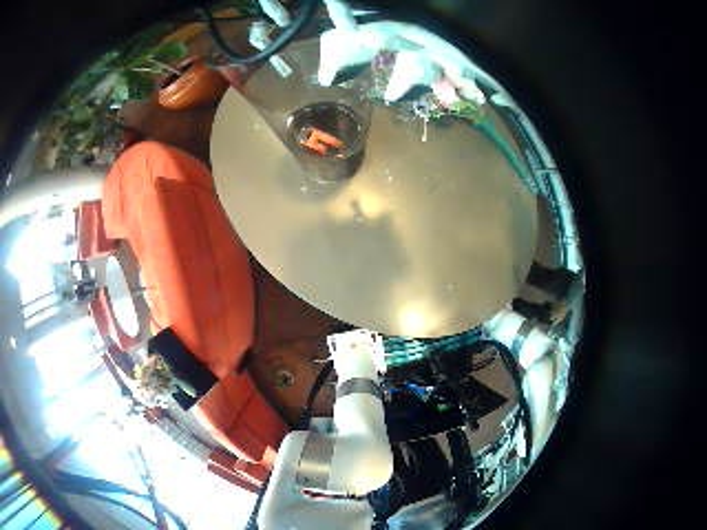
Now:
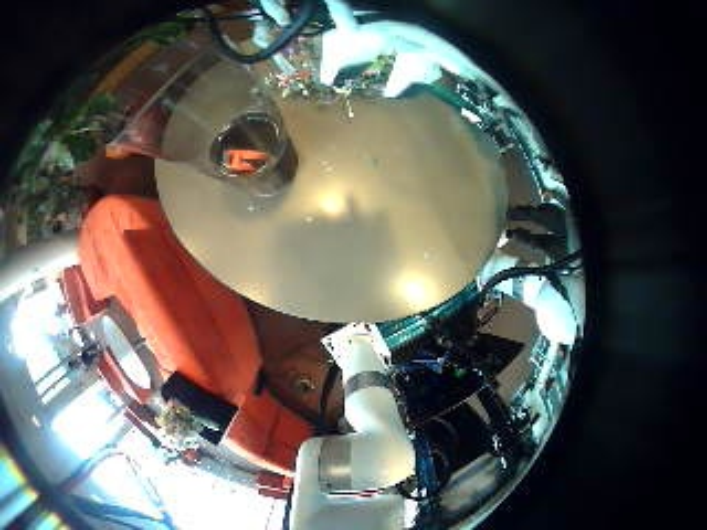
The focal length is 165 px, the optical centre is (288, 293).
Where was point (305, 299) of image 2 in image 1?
[327, 292]
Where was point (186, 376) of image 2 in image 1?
[177, 335]
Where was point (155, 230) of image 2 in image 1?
[188, 185]
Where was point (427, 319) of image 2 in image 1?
[430, 347]
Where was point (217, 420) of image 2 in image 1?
[195, 387]
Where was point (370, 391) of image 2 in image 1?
[362, 398]
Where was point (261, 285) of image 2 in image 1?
[288, 267]
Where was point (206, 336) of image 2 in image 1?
[208, 302]
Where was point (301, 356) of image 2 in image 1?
[290, 348]
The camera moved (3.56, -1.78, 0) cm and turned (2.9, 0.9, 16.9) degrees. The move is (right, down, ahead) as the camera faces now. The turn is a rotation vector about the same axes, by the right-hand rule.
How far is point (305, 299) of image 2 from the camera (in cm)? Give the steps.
In image 1: (327, 292)
Lens distortion: small
With the camera's turn undone = (327, 292) rotated by (-2.9, -0.9, -16.9) degrees = (324, 289)
Disparity in x = 324 - 305 = 19 px
Pixels from centre = 324 - 288 = 36 px
Depth = (focal length * move right - pixels from centre * move ahead) / disparity = (165 * 3.56 - 36 * 0) / 19 = (587.4 - 0) / 19 = 587.4 / 19 = 30.9 cm
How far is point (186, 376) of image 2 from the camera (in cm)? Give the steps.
In image 1: (177, 335)
Lens distortion: too large to triangulate
Estimated depth ≈ 69.7 cm
